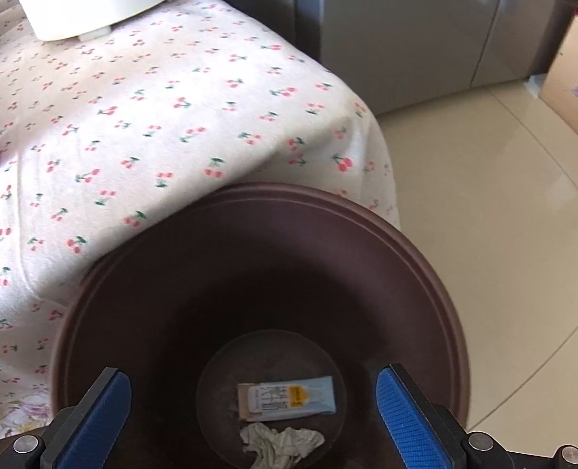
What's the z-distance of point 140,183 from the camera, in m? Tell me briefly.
0.205m from the camera.
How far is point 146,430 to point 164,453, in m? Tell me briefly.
Best guess: 0.031m.
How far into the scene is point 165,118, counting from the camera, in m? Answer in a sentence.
It's about 0.238m away.
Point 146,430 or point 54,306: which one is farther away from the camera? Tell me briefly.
Looks like point 146,430.
